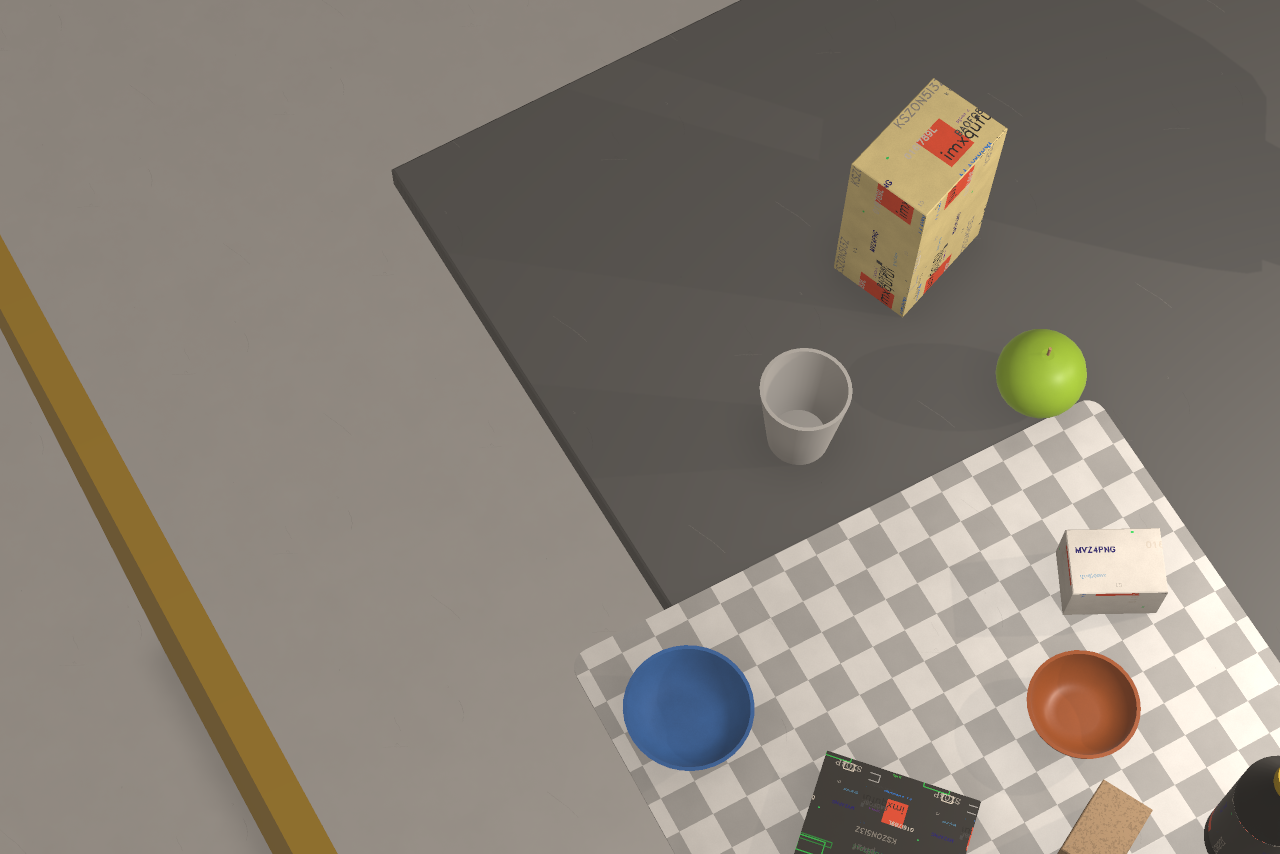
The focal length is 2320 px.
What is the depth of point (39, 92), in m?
2.859
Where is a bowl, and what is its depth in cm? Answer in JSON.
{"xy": [688, 708], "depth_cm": 176.2}
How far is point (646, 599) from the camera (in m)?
2.579
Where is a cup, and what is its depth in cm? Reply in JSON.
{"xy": [803, 403], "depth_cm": 186.6}
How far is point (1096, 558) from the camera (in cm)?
177.3
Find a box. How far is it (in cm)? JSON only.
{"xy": [918, 196], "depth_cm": 177.6}
